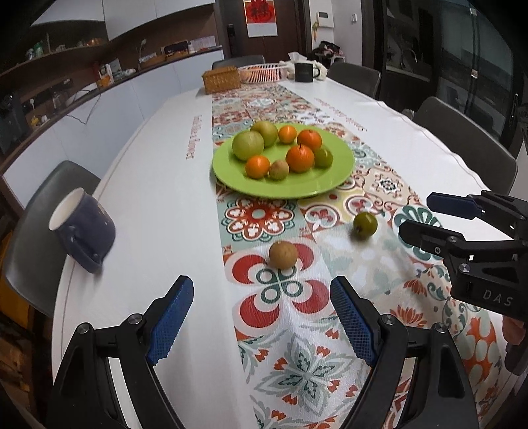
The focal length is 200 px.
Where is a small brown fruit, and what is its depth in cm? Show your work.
Position in the image: (283, 252)
Endpoints: (269, 255), (298, 255)
Apparent span = 298 - 269 = 29 px
True span: about 2.6 cm
Depth = focal length * true span / apparent span = 200 * 2.6 / 29 = 17.9 cm
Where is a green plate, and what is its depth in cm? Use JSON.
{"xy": [317, 181], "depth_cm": 25.2}
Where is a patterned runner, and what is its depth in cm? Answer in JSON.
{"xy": [305, 374], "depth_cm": 12.8}
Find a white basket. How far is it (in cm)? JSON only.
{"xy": [259, 73], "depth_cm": 73.1}
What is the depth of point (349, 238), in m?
0.208
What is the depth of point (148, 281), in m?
0.196
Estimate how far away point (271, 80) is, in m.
0.763
